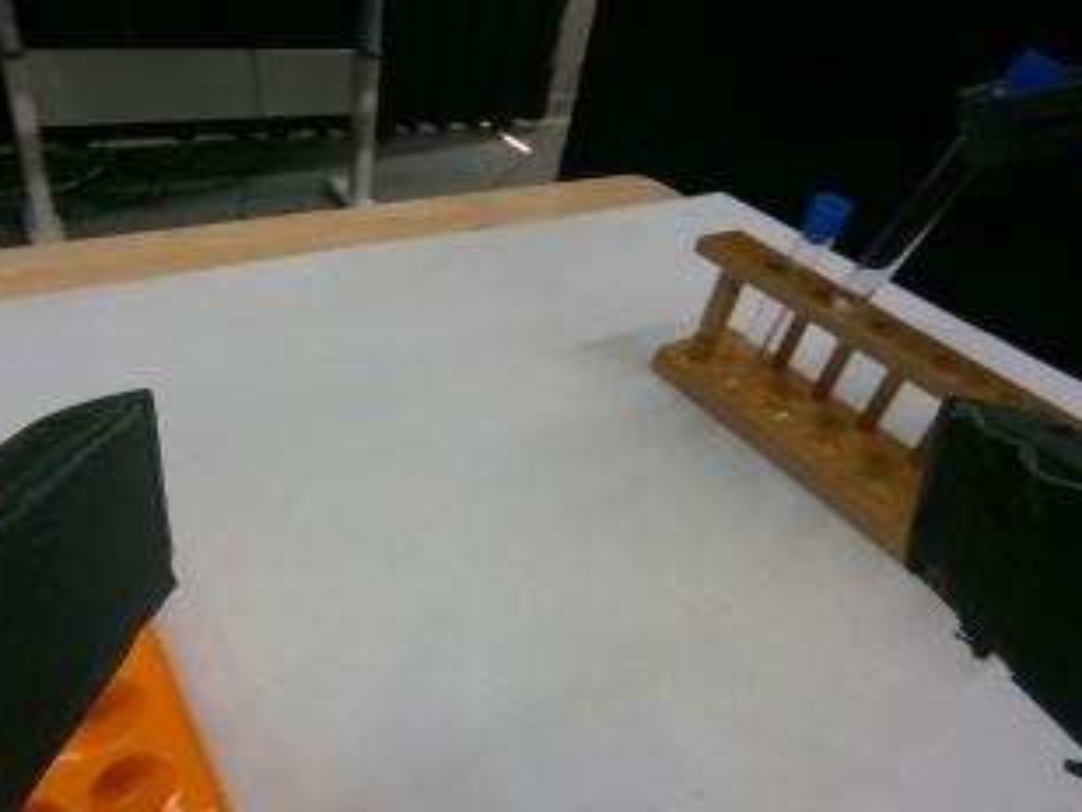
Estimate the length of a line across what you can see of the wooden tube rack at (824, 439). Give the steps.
Actual size ≈ 9.0 cm
Opposite edges: (804, 485), (898, 321)
Size in pixels = √((898 − 804)² + (485 − 321)²) = 189 px
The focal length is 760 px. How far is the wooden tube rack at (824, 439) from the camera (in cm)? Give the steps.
Depth = focal length × actual size ÷ size in pixels = 760 × 9.0 ÷ 189 = 36.2 cm
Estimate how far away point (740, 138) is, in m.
1.259
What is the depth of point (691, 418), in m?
0.413
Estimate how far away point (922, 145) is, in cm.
100.6
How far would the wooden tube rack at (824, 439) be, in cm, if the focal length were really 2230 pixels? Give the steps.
Depth = focal length × actual size ÷ size in pixels = 2230 × 9.0 ÷ 189 = 106.2 cm
